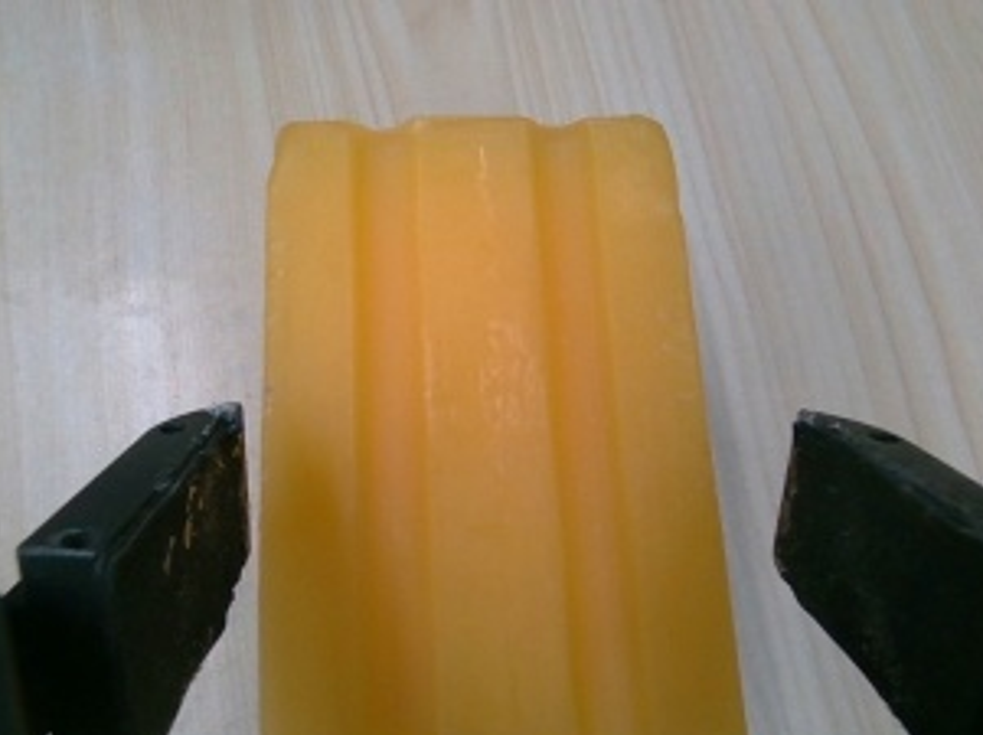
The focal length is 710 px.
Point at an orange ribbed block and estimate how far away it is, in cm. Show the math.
Pixel: (498, 615)
Opposite edges: (267, 458), (707, 444)
Span in the image = √((707 - 267)² + (458 - 444)²) = 440 px
Real span ≈ 7.3 cm
Depth = focal length × real span / span in the image = 710 × 7.3 / 440 = 11.8 cm
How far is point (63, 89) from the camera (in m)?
0.219
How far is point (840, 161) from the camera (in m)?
0.219
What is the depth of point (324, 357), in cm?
12.1
